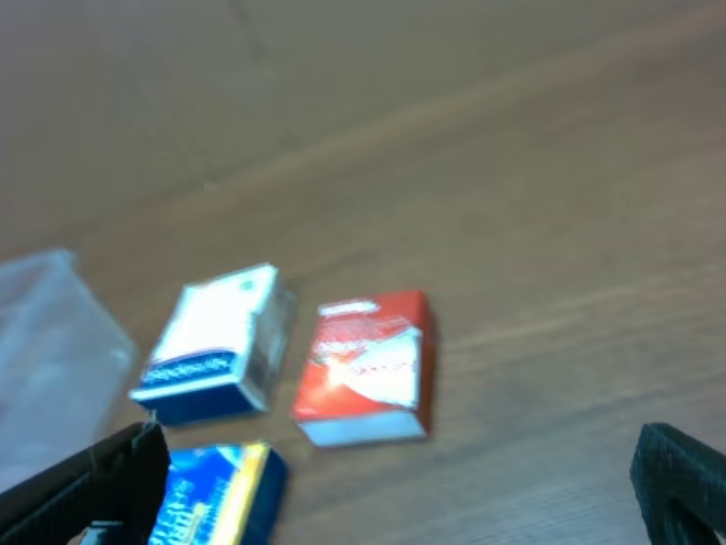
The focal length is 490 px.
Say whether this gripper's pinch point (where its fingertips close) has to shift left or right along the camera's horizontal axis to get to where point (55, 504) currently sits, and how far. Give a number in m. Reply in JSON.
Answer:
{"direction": "left", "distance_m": 0.048}

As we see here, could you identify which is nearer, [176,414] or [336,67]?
[176,414]

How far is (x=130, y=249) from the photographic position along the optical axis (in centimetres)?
56.8

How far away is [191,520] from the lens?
0.243m

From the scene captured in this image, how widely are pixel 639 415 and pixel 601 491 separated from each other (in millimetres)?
43

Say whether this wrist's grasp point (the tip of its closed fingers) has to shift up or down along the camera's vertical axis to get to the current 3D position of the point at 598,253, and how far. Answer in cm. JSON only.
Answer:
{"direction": "up", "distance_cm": 4.7}

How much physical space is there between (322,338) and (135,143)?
1.490ft

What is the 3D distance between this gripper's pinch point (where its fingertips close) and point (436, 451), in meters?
0.174

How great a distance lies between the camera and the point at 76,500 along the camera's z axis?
74 millimetres

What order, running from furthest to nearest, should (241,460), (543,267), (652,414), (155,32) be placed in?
(155,32) → (543,267) → (241,460) → (652,414)

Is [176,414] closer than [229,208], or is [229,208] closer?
[176,414]

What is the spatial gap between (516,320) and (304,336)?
15.0cm

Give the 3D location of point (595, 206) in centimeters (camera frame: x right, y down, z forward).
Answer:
(16.8, -4.8, 34.4)

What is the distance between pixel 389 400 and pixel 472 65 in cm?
45.6

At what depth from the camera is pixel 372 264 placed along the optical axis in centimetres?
38.9

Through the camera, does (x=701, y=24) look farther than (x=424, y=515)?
Yes

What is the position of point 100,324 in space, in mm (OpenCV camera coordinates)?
(-201, 40, 389)

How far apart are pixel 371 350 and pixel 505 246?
0.134 meters

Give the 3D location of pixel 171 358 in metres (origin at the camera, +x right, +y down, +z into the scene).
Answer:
(-0.125, 0.056, 0.331)

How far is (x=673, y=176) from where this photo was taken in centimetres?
33.6

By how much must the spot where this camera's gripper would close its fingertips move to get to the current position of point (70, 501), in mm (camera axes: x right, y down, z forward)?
(-48, -2, -22)

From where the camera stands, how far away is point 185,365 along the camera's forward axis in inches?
12.64

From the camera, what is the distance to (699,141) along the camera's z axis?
0.353 m

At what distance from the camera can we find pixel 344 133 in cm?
59.1

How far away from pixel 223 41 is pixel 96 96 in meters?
0.167

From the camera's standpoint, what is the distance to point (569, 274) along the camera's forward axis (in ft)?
1.008

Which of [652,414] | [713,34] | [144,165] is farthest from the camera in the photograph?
[144,165]
